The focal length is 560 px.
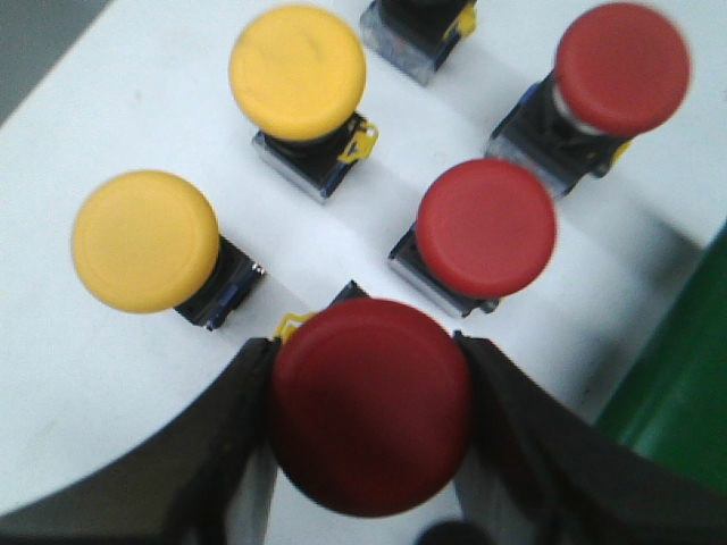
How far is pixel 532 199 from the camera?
5.96 inches

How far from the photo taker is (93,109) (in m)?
0.232

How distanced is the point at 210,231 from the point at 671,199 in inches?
7.38

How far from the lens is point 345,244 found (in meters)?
0.226

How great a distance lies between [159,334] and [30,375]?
0.050m

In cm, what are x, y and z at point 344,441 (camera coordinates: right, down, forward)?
(-0.4, 3.5, 10.1)

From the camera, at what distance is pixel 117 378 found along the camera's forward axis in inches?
8.45

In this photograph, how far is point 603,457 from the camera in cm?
7.4

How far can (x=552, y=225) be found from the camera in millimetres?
152

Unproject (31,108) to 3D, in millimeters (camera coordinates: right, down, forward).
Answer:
(-137, -57, 231)

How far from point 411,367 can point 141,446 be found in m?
0.048

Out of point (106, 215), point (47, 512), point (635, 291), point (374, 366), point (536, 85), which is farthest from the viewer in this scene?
point (635, 291)

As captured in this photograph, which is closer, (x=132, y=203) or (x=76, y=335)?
(x=132, y=203)

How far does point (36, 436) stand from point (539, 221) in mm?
196

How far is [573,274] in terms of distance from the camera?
0.741 feet

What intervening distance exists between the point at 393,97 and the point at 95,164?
125 mm

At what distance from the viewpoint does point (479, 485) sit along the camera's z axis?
0.339 ft

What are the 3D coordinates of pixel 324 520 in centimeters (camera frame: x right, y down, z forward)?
(-1.5, 10.2, 21.0)

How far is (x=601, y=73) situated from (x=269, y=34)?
94mm

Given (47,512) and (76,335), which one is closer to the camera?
(47,512)

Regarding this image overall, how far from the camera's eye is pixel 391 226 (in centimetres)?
22.7

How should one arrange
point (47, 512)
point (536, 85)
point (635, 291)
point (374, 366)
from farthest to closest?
point (635, 291) → point (536, 85) → point (374, 366) → point (47, 512)

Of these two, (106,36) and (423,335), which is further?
(106,36)
